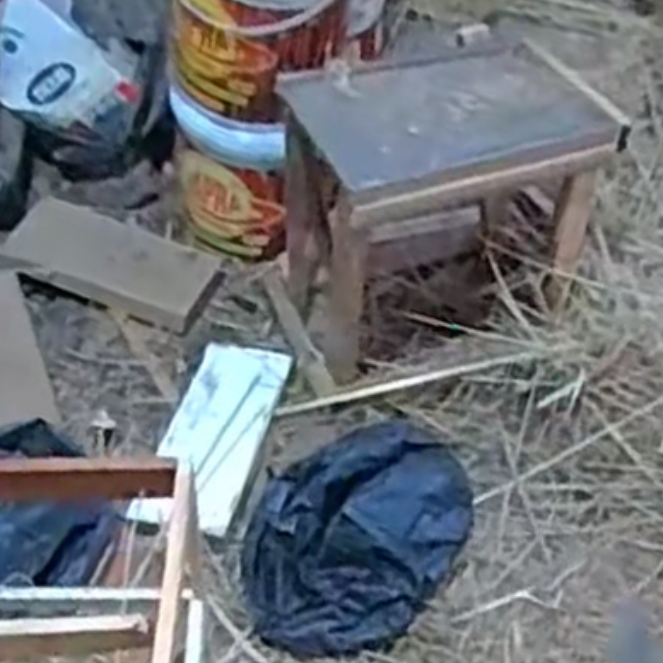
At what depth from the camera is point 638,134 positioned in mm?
1369

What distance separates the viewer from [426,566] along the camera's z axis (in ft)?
3.374

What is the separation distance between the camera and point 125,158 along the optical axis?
142.2 cm

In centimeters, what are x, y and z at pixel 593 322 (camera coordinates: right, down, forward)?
(25.0, -0.9, 115.6)

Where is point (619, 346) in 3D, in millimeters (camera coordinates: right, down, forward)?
(271, 14, 1141)

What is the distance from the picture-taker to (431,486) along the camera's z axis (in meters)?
1.023

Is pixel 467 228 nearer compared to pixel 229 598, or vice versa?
pixel 229 598

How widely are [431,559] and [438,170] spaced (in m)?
0.329

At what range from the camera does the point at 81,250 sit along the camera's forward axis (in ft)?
4.309

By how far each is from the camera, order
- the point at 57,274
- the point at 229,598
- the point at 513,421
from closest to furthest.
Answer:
the point at 229,598 < the point at 513,421 < the point at 57,274

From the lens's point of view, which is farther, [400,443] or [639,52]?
[639,52]

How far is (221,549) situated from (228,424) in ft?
0.423

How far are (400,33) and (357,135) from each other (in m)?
0.542

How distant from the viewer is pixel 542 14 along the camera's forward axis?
4.969 feet

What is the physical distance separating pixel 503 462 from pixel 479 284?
0.757ft

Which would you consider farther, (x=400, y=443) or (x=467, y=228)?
(x=467, y=228)

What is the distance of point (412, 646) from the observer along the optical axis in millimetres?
1017

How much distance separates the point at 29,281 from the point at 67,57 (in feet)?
0.876

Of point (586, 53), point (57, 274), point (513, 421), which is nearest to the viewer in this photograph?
point (513, 421)

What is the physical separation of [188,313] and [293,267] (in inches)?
4.94

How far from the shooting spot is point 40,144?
1.394 m

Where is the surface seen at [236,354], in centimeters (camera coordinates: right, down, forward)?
(-9.4, 2.3, 120.0)

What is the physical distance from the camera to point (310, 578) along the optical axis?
40.22 inches
